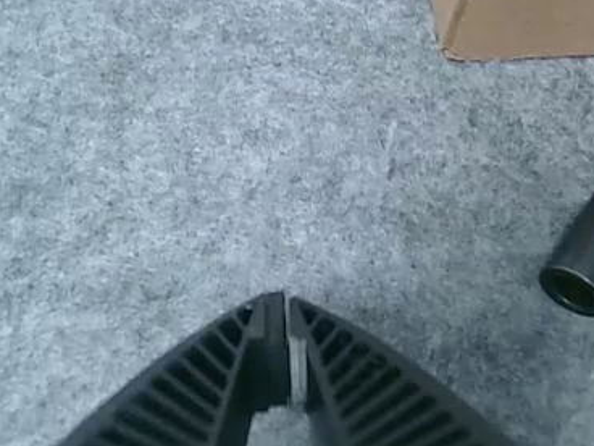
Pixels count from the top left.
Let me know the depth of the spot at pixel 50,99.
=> 7.8 inches
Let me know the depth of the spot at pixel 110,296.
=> 7.0 inches
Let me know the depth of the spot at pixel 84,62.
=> 8.0 inches
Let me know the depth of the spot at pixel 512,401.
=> 6.8 inches
